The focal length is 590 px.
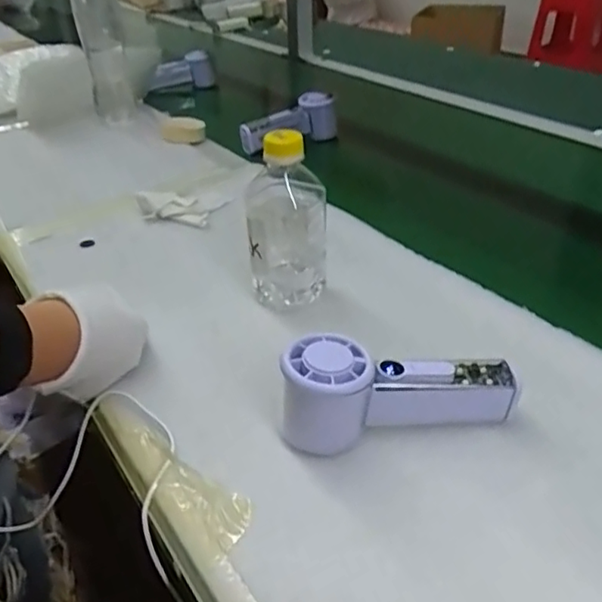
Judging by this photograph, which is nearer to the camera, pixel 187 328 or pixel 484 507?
pixel 484 507

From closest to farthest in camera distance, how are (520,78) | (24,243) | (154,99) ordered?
(24,243)
(154,99)
(520,78)

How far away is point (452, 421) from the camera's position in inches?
15.35

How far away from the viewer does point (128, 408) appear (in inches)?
16.30

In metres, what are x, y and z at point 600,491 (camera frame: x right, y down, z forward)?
(0.185, 0.117, 0.367)

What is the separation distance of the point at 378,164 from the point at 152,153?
411mm

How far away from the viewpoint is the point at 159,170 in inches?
43.31

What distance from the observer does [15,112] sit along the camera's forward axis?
921 mm

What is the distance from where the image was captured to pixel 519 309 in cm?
49.9

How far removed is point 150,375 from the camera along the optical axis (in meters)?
0.770

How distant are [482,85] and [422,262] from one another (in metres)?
0.946

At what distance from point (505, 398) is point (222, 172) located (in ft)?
1.571

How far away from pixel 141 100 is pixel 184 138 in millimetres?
259

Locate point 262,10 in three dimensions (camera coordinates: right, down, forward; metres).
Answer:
(-0.101, -0.766, 1.570)

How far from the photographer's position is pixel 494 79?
4.445 ft

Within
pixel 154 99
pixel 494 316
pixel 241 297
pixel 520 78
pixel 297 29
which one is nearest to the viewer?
pixel 494 316

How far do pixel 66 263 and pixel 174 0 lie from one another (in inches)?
53.71

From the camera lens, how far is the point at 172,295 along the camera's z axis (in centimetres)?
70.7

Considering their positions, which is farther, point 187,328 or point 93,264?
point 187,328

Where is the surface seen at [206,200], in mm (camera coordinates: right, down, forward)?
(-110, -117, 697)

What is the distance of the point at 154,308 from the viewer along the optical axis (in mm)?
713

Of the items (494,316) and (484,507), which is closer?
(484,507)

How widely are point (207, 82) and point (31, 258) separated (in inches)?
27.76
